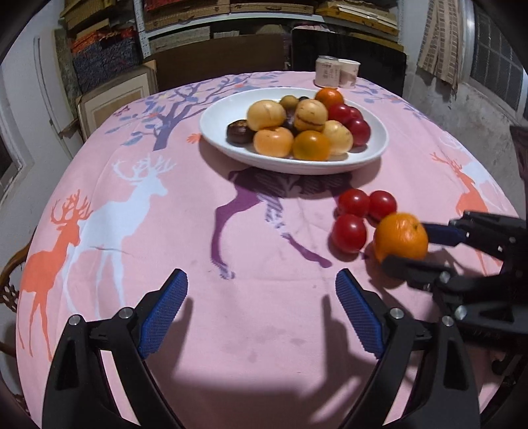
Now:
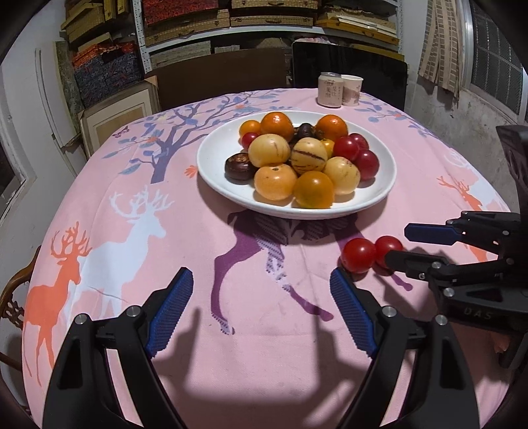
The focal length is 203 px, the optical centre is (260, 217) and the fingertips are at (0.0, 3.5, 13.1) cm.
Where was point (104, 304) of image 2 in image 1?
[103, 258]
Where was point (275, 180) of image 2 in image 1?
[274, 138]
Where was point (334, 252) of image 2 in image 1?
[330, 205]
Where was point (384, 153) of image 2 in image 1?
[377, 124]
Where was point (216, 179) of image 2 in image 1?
[218, 141]
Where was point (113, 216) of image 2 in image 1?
[115, 179]
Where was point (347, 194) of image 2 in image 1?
[342, 154]
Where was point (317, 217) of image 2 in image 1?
[314, 170]
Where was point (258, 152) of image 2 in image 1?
[254, 116]
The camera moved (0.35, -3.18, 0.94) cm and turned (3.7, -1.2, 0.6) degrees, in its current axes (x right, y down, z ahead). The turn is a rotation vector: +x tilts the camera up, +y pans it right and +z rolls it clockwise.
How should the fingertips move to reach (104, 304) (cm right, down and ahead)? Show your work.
Match in image 1: (103, 258)
Lens distortion: too large to triangulate
Depth by eye: about 13.5 cm
Right of the camera: about -14.6 cm
Down from the camera: about 8.1 cm
From the fingertips = (right, down, depth) - fingertips = (-14.6, 8.1, 13.5) - (0.0, 3.5, 13.1) = (-14.6, 4.6, 0.4) cm
If I closed now, would that point be between the fingertips? no
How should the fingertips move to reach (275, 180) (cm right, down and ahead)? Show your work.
Match in image 1: (274, 138)
Lens distortion: too large to triangulate
Depth by eye: about 19.2 cm
Right of the camera = (x - centre x) * depth / focal length = (275 - 260) * 19.2 / 203 = 1.4 cm
Down from the camera = (y - centre y) * depth / focal length = (180 - 217) * 19.2 / 203 = -3.5 cm
From the fingertips = (right, down, depth) - fingertips = (1.4, -3.5, 19.2) - (0.0, 3.5, 13.1) = (1.4, -7.0, 6.1) cm
If I closed now, would that point be between the fingertips? no
